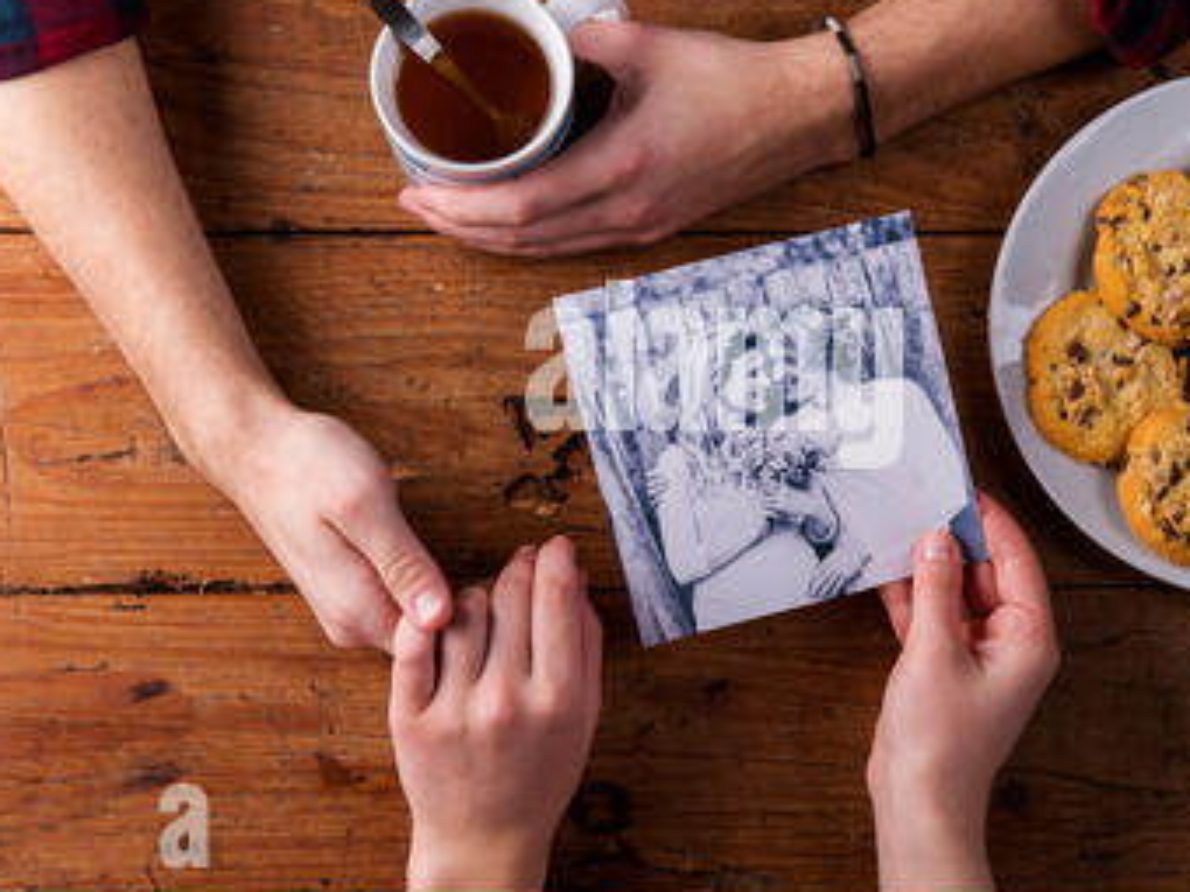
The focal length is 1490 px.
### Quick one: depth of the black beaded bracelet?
About 595 millimetres

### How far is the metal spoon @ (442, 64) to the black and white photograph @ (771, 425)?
About 189 millimetres

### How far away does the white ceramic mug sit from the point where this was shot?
About 540 millimetres

